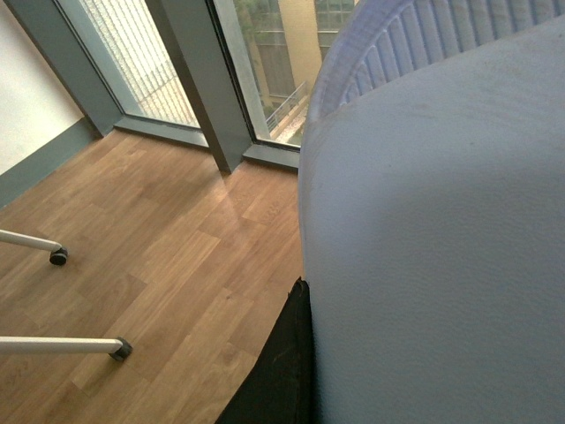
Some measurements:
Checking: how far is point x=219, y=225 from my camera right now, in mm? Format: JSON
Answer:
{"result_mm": 1077}
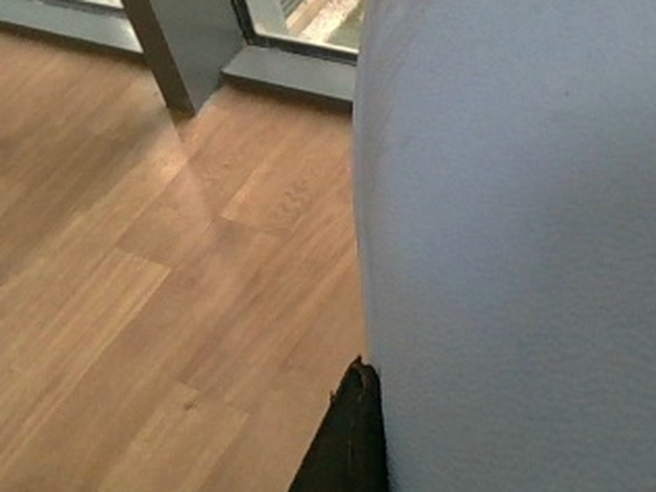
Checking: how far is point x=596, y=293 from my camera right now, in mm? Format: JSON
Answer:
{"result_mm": 72}
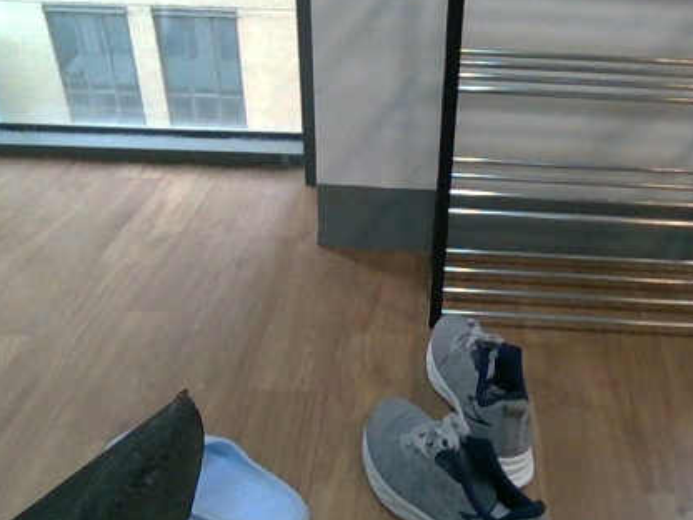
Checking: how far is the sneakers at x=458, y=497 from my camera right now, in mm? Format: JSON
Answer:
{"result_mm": 608}
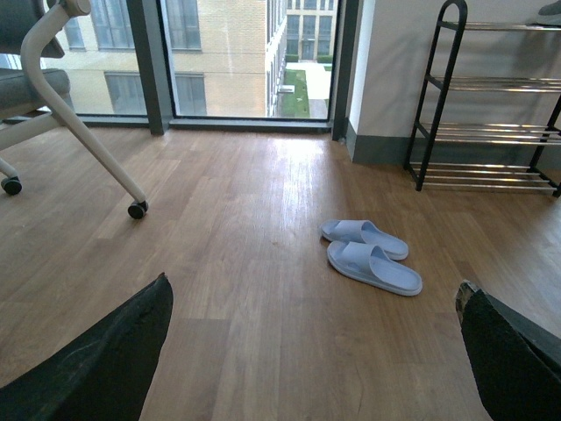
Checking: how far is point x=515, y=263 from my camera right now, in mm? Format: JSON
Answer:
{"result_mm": 865}
